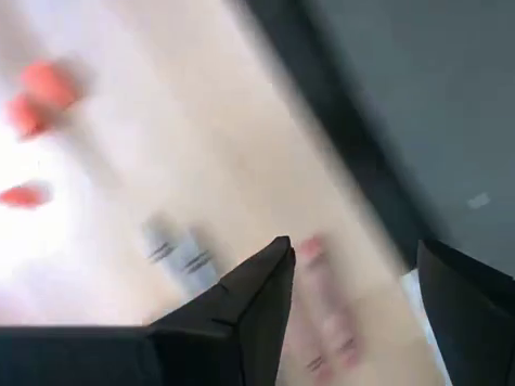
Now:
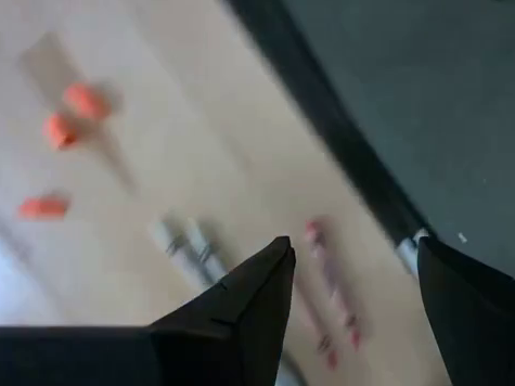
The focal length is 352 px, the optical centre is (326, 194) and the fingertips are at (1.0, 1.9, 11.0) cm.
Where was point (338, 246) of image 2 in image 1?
[337, 264]
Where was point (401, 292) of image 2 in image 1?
[402, 318]
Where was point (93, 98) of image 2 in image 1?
[61, 78]
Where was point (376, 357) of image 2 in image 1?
[372, 379]
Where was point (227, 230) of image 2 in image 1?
[219, 238]
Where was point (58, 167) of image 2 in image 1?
[29, 157]
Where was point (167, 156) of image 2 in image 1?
[150, 151]
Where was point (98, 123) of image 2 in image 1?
[69, 107]
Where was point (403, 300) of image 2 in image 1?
[404, 327]
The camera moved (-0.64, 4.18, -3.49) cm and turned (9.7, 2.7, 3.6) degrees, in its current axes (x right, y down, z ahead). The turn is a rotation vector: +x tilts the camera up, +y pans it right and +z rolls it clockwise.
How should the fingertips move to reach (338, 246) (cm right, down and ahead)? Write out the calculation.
Match in image 1: (337, 264)
Lens distortion: small
Without the rotation = (337, 264) rotated by (-9.7, -2.7, -3.6) degrees = (327, 328)
Shift in y = 328 - 246 = 82 px
Pixels from centre = 328 - 194 = 134 px
Depth = (focal length * move down - pixels from centre * move ahead) / shift = (352 * 4.18 - 134 * (-3.49)) / 82 = (1471.36 - (-467.66)) / 82 = 1939.02 / 82 = 23.6 cm
Right of the camera = (x - centre x) * depth / focal length = (338 - 326) * 23.6 / 352 = 0.8 cm
Down from the camera = (y - centre y) * depth / focal length = (246 - 194) * 23.6 / 352 = 3.5 cm
Offset = (right, down, depth) - fingertips = (0.8, 3.5, 23.6) - (1.0, 1.9, 11.0) = (-0.2, 1.6, 12.6) cm
Between the fingers? no
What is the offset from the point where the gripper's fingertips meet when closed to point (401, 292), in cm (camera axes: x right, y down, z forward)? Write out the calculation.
Match in image 1: (402, 318)
Lens distortion: small
Without the rotation = (402, 318) rotated by (-9.7, -2.7, -3.6) degrees = (400, 383)
Shift in y = 383 - 292 = 91 px
Pixels from centre = 383 - 194 = 189 px
Depth = (focal length * move down - pixels from centre * move ahead) / shift = (352 * 4.18 - 189 * (-3.49)) / 91 = (1471.36 - (-659.61)) / 91 = 2130.97 / 91 = 23.4 cm
Right of the camera = (x - centre x) * depth / focal length = (401 - 326) * 23.4 / 352 = 5.0 cm
Down from the camera = (y - centre y) * depth / focal length = (292 - 194) * 23.4 / 352 = 6.5 cm
Offset = (right, down, depth) - fingertips = (5.0, 6.5, 23.4) - (1.0, 1.9, 11.0) = (4.0, 4.6, 12.4) cm
Between the fingers? no
